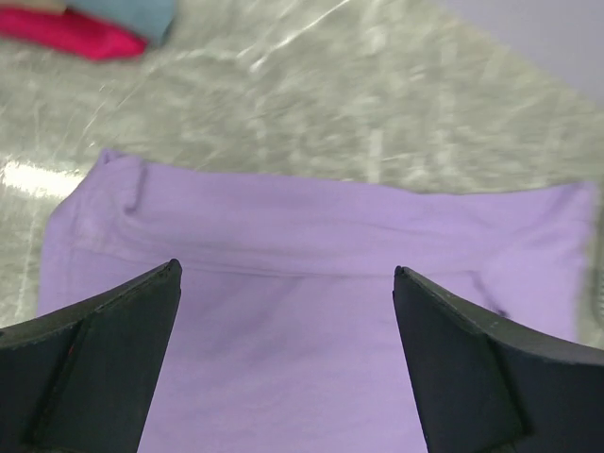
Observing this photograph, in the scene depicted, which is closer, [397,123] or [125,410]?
[125,410]

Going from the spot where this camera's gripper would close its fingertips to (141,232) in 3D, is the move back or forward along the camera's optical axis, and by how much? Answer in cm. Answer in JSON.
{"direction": "forward", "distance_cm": 14.6}

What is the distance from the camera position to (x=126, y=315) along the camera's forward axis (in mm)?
104

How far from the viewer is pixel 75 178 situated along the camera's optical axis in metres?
0.276

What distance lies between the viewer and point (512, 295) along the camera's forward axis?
19.07 inches

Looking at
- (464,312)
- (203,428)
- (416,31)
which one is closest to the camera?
(464,312)

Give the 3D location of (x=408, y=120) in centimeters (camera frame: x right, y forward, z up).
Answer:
(11.9, 40.8, 12.0)

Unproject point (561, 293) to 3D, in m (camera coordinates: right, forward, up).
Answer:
(0.377, 0.529, -0.093)

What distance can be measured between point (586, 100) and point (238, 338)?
607 mm

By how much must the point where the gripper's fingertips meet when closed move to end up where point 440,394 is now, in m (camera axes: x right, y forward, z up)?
(0.043, -0.051, -0.027)

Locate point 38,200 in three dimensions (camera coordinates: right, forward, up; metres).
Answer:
(-0.191, 0.267, 0.021)

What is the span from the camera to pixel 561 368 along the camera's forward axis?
0.053m

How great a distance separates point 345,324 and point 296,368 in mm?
66

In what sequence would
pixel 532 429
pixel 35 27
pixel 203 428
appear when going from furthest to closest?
pixel 203 428
pixel 35 27
pixel 532 429

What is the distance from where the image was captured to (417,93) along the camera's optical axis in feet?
1.355

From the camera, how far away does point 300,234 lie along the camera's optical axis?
1.160ft

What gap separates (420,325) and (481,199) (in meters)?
0.396

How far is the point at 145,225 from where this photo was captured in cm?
29.7

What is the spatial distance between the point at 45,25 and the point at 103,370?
0.874 ft

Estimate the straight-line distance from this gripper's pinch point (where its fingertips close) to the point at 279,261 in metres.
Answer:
0.195

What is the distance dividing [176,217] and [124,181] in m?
0.049

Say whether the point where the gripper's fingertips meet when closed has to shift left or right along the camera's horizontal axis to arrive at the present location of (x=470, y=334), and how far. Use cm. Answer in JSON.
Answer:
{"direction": "right", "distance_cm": 4.3}

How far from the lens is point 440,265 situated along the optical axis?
0.428 metres

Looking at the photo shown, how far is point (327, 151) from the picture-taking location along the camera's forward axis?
0.366 m

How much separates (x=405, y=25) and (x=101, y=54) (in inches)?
12.23

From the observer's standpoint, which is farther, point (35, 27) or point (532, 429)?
point (35, 27)

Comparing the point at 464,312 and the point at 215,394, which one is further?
the point at 215,394
